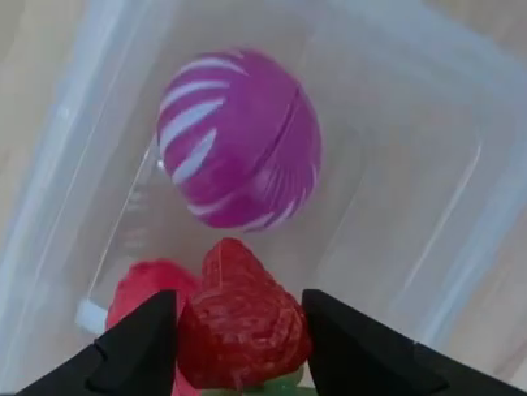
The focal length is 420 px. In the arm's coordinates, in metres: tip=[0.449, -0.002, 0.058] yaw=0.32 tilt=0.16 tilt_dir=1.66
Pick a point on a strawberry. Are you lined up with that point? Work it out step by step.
Strawberry: at (243, 325)
Where the gripper would land: (244, 312)
Error right in the picture: about -0.002 m
Error up in the picture: about 0.004 m
Picture right, in the arm's axes = (cos(yaw), sin(yaw)) = (cos(0.32), sin(0.32)) = (0.949, 0.315)
Picture up, in the arm's axes = (-sin(yaw), cos(yaw)) = (-0.315, 0.949)
Move = error right * picture right + error up * picture up = -0.002 * (0.949, 0.315) + 0.004 * (-0.315, 0.949) = (-0.003, 0.003) m
Goal = tip + move = (0.449, -0.002) + (-0.003, 0.003) = (0.446, 0.001) m
Distance to move = sqrt((-0.003)^2 + 0.003^2) = 0.004 m
Lined up (within 0.02 m)? 0.004 < 0.02, so yes
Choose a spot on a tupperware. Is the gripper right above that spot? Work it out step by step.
Tupperware: at (462, 196)
Where the gripper would land: (244, 312)
Error right in the picture: about 0.092 m
Error up in the picture: about 0.024 m
Picture right, in the arm's axes = (cos(yaw), sin(yaw)) = (cos(0.32), sin(0.32)) = (0.949, 0.315)
Picture up, in the arm's axes = (-sin(yaw), cos(yaw)) = (-0.315, 0.949)
Move = error right * picture right + error up * picture up = 0.092 * (0.949, 0.315) + 0.024 * (-0.315, 0.949) = (0.080, 0.052) m
Goal = tip + move = (0.449, -0.002) + (0.080, 0.052) = (0.529, 0.050) m
Distance to move = sqrt(0.080^2 + 0.052^2) = 0.095 m
Lined up (within 0.02 m)? 0.095 >= 0.02, so no
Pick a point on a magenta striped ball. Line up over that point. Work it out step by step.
Magenta striped ball: at (238, 138)
Where the gripper would land: (244, 312)
Error right in the picture: about 0.000 m
Error up in the picture: about 0.044 m
Picture right, in the arm's axes = (cos(yaw), sin(yaw)) = (cos(0.32), sin(0.32)) = (0.949, 0.315)
Picture up, in the arm's axes = (-sin(yaw), cos(yaw)) = (-0.315, 0.949)
Move = error right * picture right + error up * picture up = 0.000 * (0.949, 0.315) + 0.044 * (-0.315, 0.949) = (-0.014, 0.042) m
Goal = tip + move = (0.449, -0.002) + (-0.014, 0.042) = (0.435, 0.040) m
Distance to move = sqrt((-0.014)^2 + 0.042^2) = 0.044 m
Already lined up (within 0.02 m)? 0.044 >= 0.02, so no
